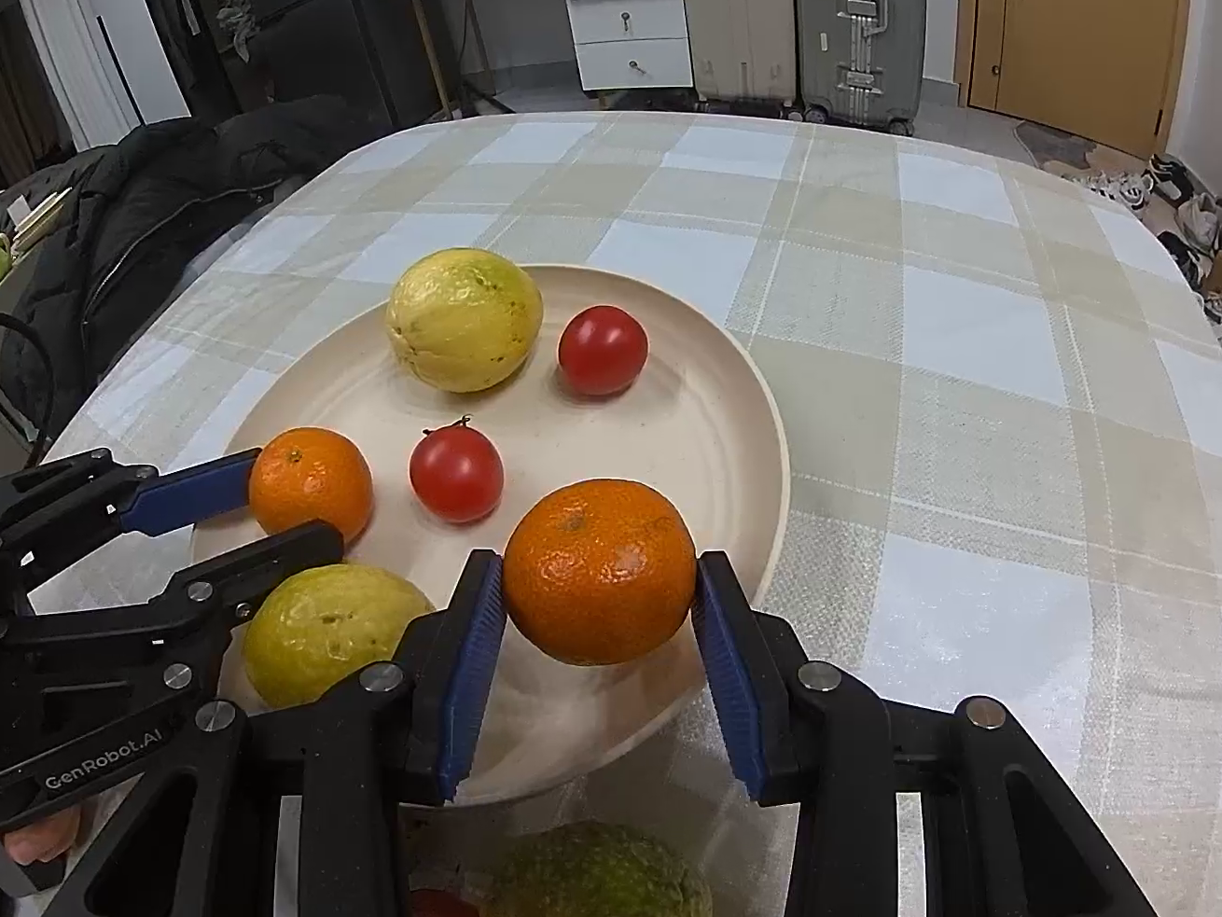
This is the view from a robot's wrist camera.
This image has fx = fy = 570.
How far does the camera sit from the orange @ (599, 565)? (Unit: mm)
Roughly 108 millimetres
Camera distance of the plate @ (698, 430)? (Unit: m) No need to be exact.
Roughly 0.19 metres
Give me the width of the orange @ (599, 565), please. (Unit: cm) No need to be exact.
Roughly 4 centimetres
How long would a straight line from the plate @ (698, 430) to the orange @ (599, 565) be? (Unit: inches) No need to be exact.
Roughly 4 inches
